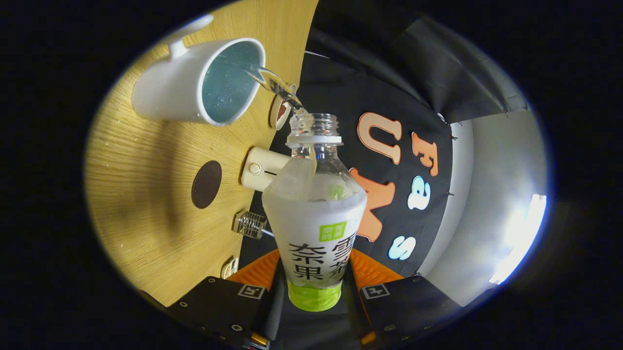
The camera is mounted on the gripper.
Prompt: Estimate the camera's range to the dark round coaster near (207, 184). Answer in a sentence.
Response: From the lens, the dark round coaster near (207, 184) is about 22.8 cm away.

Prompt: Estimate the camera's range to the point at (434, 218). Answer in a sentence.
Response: From the lens, the point at (434, 218) is about 94.3 cm away.

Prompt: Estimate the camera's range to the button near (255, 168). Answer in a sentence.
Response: From the lens, the button near (255, 168) is about 38.6 cm away.

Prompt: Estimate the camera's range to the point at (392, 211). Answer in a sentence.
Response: From the lens, the point at (392, 211) is about 79.0 cm away.

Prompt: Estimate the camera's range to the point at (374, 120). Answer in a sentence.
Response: From the lens, the point at (374, 120) is about 78.8 cm away.

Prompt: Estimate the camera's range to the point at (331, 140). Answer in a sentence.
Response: From the lens, the point at (331, 140) is about 8.1 cm away.

